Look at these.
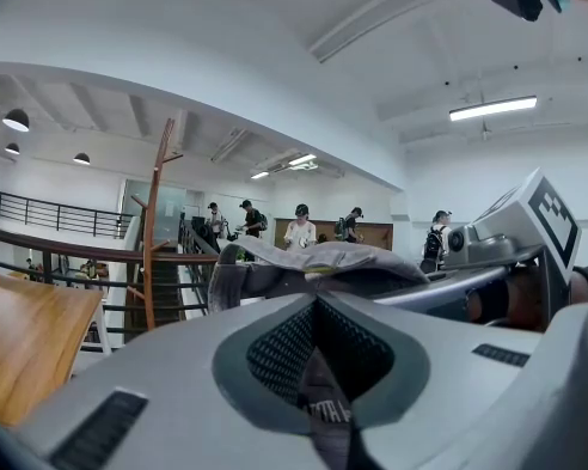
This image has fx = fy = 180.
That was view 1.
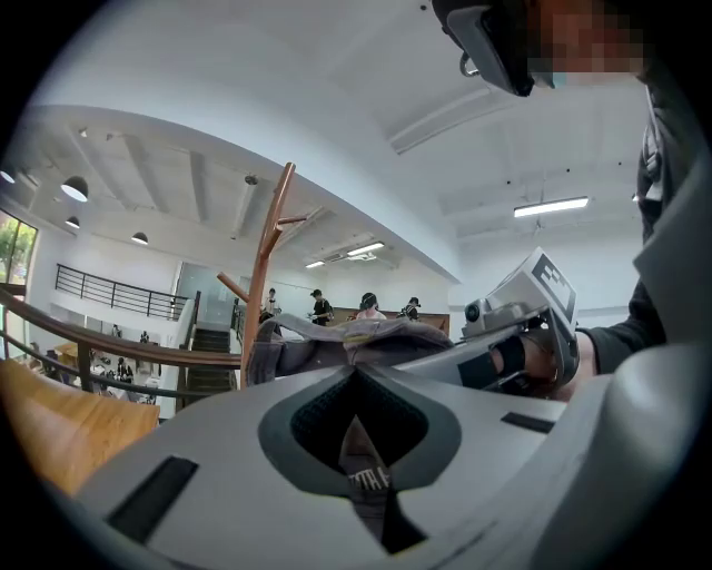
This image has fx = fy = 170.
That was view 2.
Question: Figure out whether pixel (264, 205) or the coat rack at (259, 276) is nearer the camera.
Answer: The coat rack at (259, 276)

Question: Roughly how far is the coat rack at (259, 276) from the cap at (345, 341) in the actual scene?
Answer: Approximately 0.34 meters

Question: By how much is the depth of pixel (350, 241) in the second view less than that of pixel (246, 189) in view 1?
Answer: 1.40 meters

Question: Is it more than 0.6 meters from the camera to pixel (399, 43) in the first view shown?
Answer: Yes

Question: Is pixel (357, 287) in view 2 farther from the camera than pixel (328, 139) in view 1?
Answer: Yes

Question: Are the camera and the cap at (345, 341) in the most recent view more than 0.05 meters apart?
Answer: Yes

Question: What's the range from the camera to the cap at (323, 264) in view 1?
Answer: Approximately 0.11 meters

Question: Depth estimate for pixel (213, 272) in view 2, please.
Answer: Approximately 4.91 meters

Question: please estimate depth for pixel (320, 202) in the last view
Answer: Approximately 1.28 meters

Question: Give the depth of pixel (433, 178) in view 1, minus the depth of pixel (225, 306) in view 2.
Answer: -2.33 meters

